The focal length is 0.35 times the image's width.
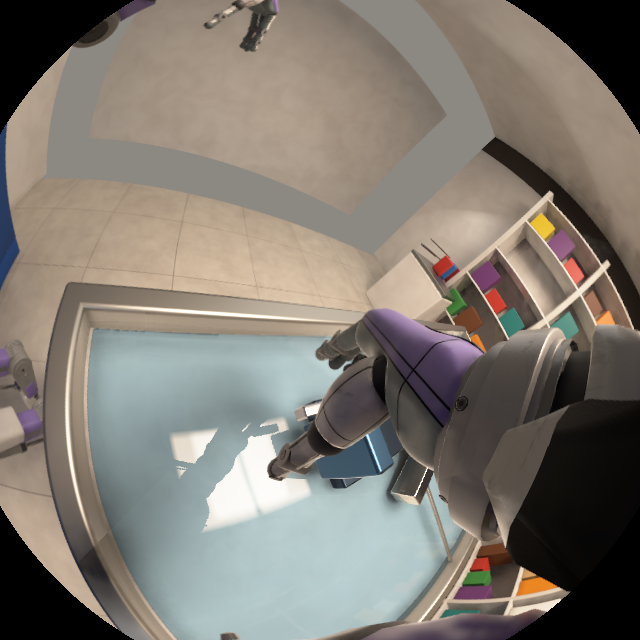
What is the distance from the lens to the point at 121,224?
1035mm

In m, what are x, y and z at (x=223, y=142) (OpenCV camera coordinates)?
(-1.335, -2.456, 2.192)

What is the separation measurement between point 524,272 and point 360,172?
10.144 feet

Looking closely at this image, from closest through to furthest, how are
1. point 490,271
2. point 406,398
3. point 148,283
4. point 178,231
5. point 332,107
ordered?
point 406,398 < point 148,283 < point 178,231 < point 490,271 < point 332,107

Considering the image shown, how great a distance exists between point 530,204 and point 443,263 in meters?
1.696

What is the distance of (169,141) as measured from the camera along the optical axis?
181.0 cm

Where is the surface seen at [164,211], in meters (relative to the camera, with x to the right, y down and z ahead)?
(-1.263, -0.882, 1.353)

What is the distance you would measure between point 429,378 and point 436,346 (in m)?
0.012

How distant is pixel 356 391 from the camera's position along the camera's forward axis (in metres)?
0.086

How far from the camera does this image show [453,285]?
2101mm

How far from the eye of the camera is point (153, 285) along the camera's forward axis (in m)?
1.033

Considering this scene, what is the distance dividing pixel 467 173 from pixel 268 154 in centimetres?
297.0

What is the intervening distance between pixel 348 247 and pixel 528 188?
110.29 inches

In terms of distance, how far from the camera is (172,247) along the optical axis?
1.249 m

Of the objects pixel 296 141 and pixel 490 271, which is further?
pixel 296 141

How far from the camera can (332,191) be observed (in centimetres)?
358.0

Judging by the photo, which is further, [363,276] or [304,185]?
[304,185]

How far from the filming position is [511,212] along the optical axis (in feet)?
6.150

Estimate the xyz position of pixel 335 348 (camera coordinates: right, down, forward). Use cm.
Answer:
(1.2, 2.3, 17.8)

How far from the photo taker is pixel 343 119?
2.375 meters

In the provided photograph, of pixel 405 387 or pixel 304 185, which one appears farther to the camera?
pixel 304 185

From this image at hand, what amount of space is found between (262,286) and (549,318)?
2.526 metres

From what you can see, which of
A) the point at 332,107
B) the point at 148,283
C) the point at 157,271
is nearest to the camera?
the point at 148,283
